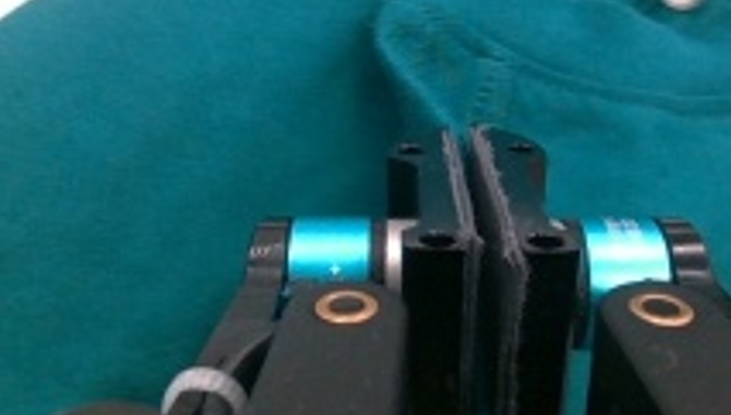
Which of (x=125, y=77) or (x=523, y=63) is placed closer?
(x=125, y=77)

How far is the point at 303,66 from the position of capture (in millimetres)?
115

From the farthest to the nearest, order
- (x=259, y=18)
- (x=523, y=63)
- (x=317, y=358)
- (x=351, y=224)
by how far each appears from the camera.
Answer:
(x=523, y=63) > (x=259, y=18) > (x=351, y=224) > (x=317, y=358)

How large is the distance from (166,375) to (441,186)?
40 mm

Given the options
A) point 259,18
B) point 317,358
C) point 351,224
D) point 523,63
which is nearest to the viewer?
point 317,358

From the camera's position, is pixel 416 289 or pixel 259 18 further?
pixel 259 18

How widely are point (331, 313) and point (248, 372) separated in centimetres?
1.0

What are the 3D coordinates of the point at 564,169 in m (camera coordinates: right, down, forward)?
(0.036, -0.007, 0.133)

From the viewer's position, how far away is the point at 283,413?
0.062 meters

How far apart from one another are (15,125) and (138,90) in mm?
15

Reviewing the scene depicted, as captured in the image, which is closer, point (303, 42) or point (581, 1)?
point (303, 42)

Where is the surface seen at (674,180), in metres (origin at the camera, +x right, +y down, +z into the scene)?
(0.059, -0.005, 0.140)

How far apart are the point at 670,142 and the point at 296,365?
105mm

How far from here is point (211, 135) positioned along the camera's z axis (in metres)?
0.101

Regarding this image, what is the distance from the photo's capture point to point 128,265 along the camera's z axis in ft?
0.302

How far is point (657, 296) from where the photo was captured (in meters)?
0.073

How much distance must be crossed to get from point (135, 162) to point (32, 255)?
0.054 feet

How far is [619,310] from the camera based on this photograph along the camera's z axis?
71 millimetres

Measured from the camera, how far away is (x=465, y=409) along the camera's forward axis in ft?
0.288

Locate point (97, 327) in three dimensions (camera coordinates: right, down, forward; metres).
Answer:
(-0.031, 0.014, 0.089)

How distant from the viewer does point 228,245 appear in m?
0.099

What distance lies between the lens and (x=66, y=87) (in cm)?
9.5
